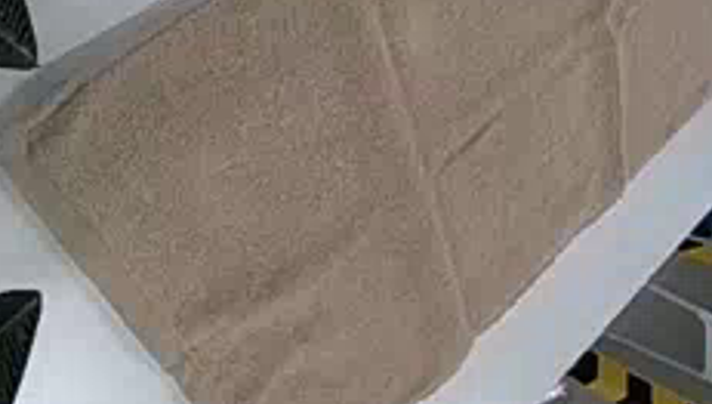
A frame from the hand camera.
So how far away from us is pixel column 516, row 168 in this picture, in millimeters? 473 mm
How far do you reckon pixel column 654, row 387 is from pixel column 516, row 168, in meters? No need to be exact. 2.08 m
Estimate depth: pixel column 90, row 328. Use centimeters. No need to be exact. 30 cm
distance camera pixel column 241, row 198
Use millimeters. 326 mm
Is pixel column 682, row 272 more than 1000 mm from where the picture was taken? yes
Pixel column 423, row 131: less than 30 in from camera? yes
